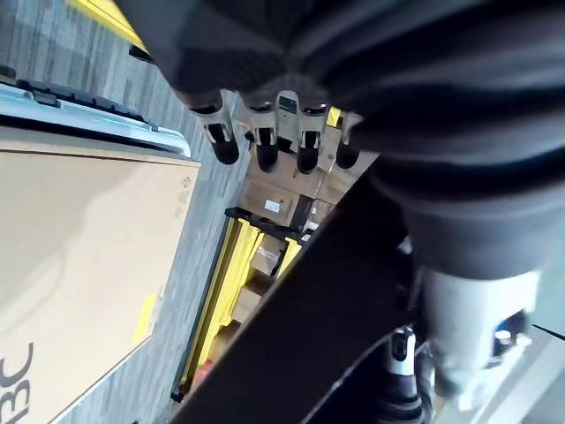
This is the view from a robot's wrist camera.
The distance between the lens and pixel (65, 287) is 0.306 m.
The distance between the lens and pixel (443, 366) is 0.111 m.
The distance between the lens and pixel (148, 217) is 0.398 m.
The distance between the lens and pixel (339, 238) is 0.110 m.
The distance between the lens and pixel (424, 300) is 0.097 m.
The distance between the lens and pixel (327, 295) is 0.108 m.
